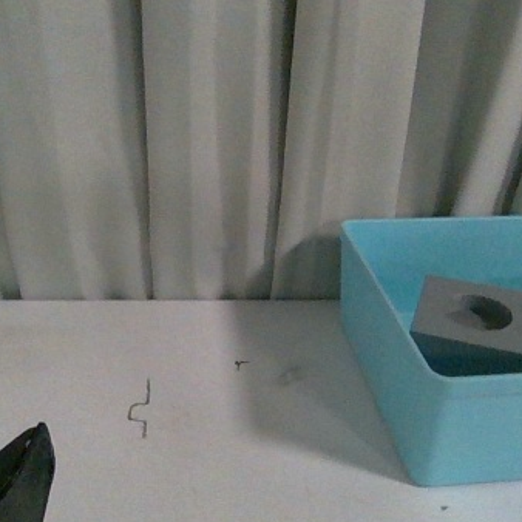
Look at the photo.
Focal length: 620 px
the box seen at (476,427) from gripper fingertips: 13.0 inches.
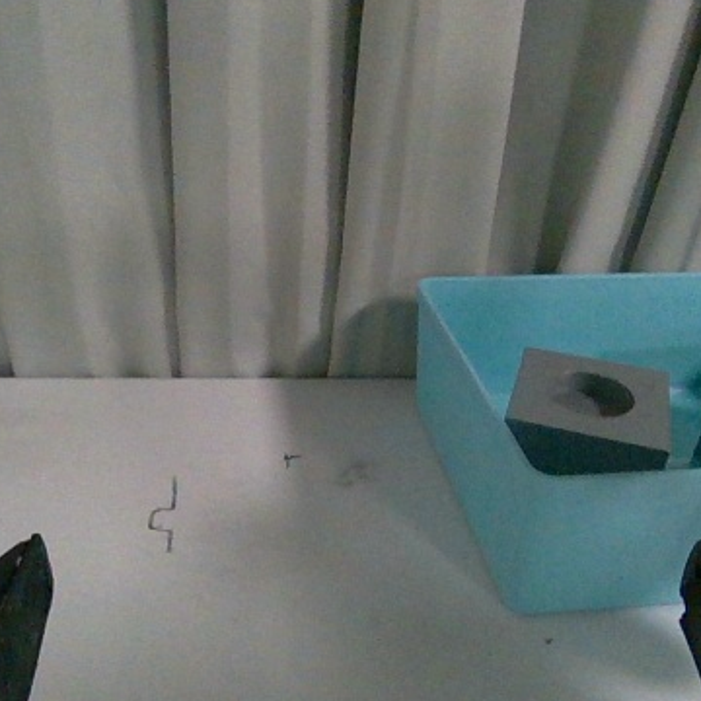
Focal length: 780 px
the box seen at (567,540) from gripper fingertips: 12.9 inches.
